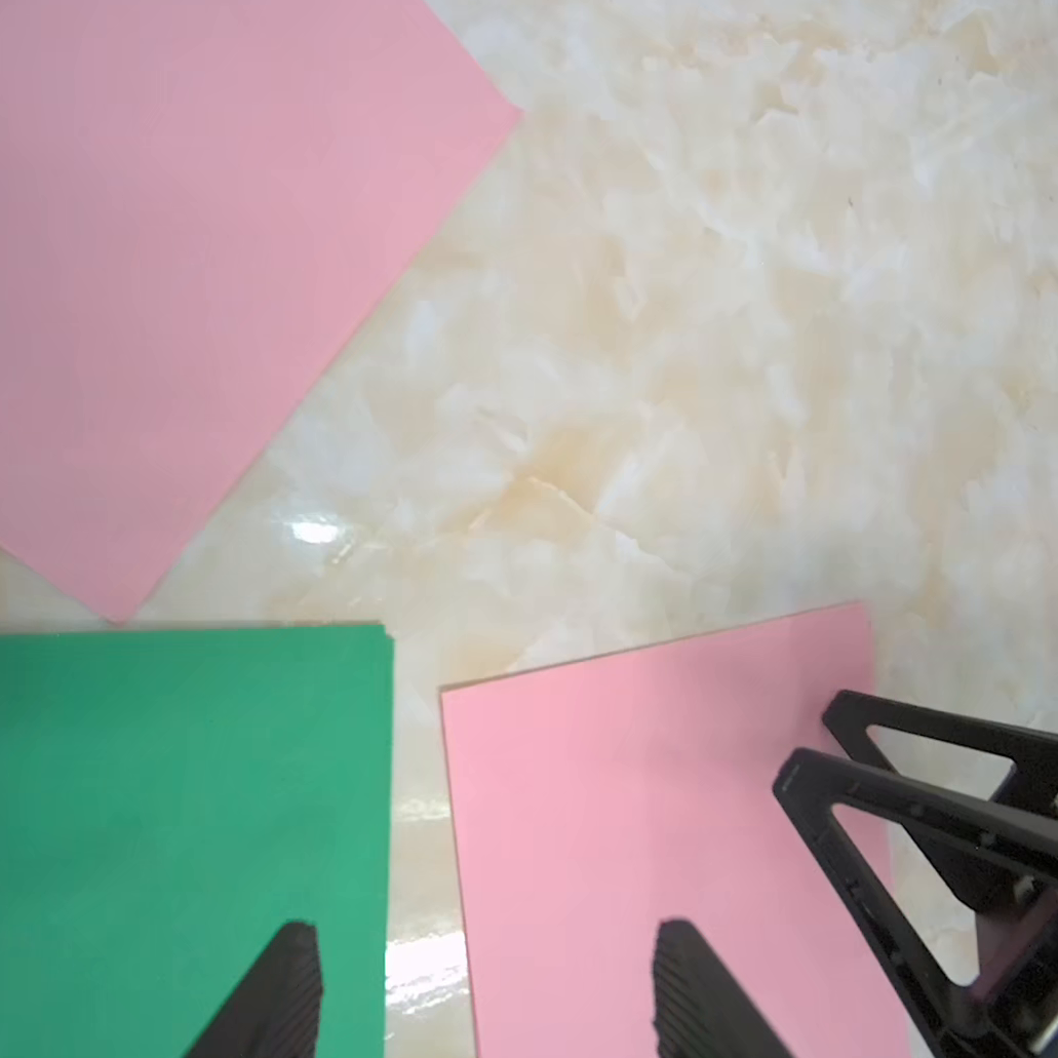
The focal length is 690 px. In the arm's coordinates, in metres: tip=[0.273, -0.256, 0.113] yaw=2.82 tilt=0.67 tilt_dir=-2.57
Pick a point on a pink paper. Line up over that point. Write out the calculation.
Pink paper: pixel (32, 213)
Spot straight below the gripper: (321, 784)
Gap right in the picture ≈ -0.069 m
Gap up in the picture ≈ 0.134 m
Picture right, in the arm's axes = (cos(yaw), sin(yaw)) = (cos(2.82), sin(2.82)) = (-0.949, 0.316)
Picture up, in the arm's axes = (-sin(yaw), cos(yaw)) = (-0.316, -0.949)
Move = gap right × picture right + gap up × picture up = -0.069 × (-0.949, 0.316) + 0.134 × (-0.316, -0.949) = (0.023, -0.149) m
Goal = tip + move = (0.273, -0.256) + (0.023, -0.149) = (0.296, -0.405) m
Length of the move = √(0.023² + (-0.149)²) = 0.151 m
Lined up to begin with (within 0.02 m)? 0.151 ≥ 0.02, so no
